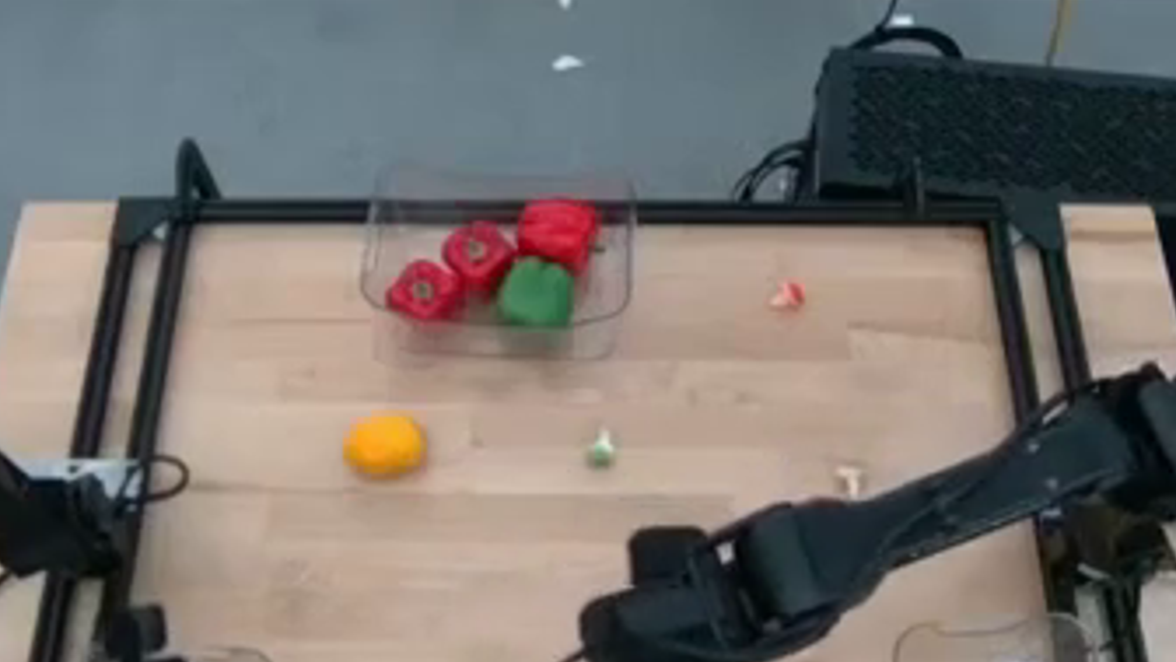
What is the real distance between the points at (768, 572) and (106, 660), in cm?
44.5
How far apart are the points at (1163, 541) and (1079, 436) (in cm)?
32.0
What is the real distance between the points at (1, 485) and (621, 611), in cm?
47.8
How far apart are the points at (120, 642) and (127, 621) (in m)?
0.017
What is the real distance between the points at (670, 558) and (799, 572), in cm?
19.1
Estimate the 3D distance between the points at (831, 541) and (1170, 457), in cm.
21.4
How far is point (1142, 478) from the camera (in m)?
0.631
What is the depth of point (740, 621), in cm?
66.4
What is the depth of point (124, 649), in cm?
73.5
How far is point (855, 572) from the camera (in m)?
0.632
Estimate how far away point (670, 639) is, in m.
0.667
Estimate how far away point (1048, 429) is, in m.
0.637
